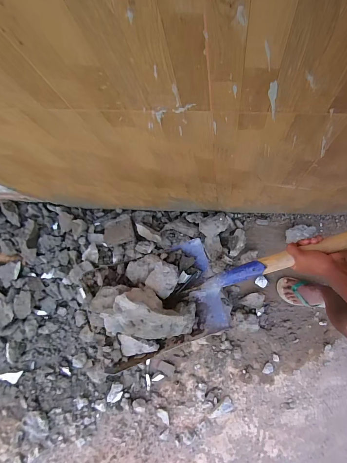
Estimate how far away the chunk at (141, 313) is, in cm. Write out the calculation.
Endpoints: (101, 311), (194, 322)
Physical size ≈ 21.0 cm
Size in the image = √((194 - 101)² + (322 - 311)²) = 94 px
Focal length ≈ 290 px
Depth = focal length · physical size / size in the image = 290 · 21.0 / 94 = 64.8 cm
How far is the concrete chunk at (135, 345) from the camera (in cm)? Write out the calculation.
Endpoints: (117, 337), (159, 347)
Physical size ≈ 9.9 cm
Size in the image = √((159 - 117)² + (347 - 337)²) = 43 px
Depth = focal length · physical size / size in the image = 290 · 9.9 / 43 = 66.8 cm
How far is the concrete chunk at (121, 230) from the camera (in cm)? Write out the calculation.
Endpoints: (103, 235), (133, 227)
Physical size ≈ 13.7 cm
Size in the image = √((133 - 103)² + (235 - 227)²) = 31 px
Depth = focal length · physical size / size in the image = 290 · 13.7 / 31 = 128.2 cm
